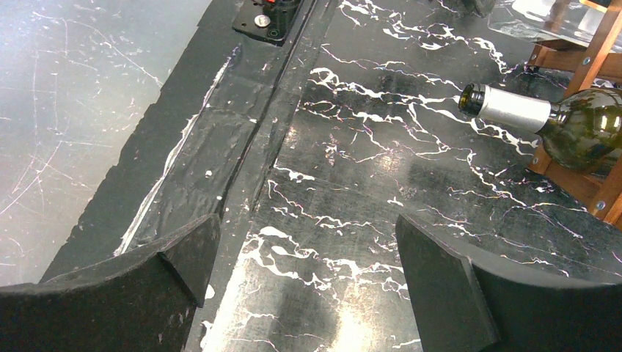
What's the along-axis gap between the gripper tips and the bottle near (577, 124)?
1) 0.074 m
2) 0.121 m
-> 2)
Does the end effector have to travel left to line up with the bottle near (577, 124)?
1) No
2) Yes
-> 1)
